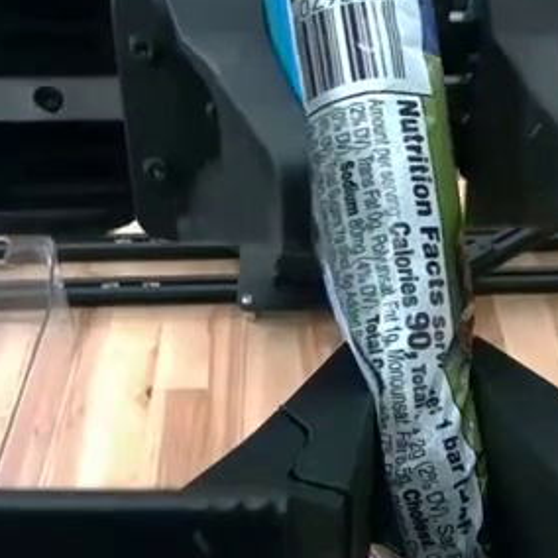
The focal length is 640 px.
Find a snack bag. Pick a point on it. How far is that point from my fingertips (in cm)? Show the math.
Where the fingertips would meet: at (429, 368), depth ≈ 11.0 cm
Snack bag: at (350, 16), depth ≈ 8.4 cm
Forward = object depth − fingertip depth = 8.4 − 11.0 = -2.6 cm
Right of the fingertips ≈ -1.3 cm
Down from the fingertips ≈ -5.1 cm
Distance = √(forward² + right² + down²) = √((-2.6)² + (-1.3)² + (-5.1)²) = 5.9 cm
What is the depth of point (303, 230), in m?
0.091
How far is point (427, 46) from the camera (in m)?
0.085
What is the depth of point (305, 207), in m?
0.089
